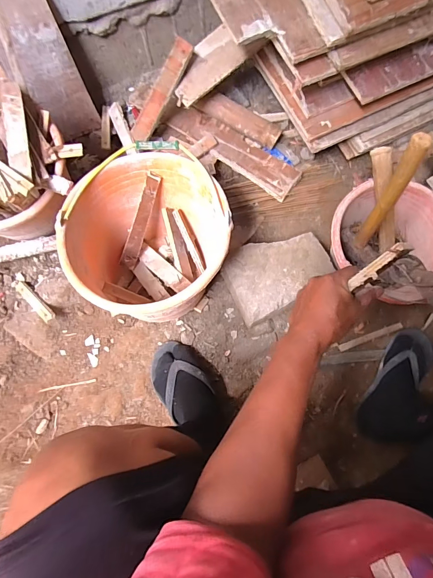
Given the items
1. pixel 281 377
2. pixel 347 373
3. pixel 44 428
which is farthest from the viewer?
pixel 347 373

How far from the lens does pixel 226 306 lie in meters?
0.792

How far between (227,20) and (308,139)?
0.290 m

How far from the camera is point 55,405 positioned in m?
0.711

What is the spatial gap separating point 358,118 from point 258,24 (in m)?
0.300

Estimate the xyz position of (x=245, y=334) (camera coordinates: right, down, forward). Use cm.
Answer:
(6.7, 10.4, 77.1)

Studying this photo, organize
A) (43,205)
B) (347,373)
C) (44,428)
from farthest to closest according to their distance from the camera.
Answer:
1. (347,373)
2. (44,428)
3. (43,205)

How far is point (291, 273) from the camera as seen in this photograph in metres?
0.698

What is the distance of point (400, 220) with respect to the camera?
77.4 cm

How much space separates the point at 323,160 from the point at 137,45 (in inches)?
22.33

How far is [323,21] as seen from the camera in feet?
2.046

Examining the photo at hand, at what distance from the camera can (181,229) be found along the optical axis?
71.8cm

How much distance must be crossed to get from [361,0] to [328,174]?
1.176 ft

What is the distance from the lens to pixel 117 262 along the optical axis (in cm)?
75.3

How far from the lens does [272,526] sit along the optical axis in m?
0.301

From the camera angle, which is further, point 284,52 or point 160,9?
point 160,9

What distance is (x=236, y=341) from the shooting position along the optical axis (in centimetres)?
76.7

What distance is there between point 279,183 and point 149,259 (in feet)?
1.219

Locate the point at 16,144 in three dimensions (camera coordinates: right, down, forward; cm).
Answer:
(-33.6, -24.3, 56.9)

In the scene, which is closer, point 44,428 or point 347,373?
point 44,428

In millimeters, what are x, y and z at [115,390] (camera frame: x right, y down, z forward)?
(-214, 214, 715)

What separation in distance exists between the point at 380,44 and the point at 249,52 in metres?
0.288

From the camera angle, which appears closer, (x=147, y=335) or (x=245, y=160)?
(x=147, y=335)
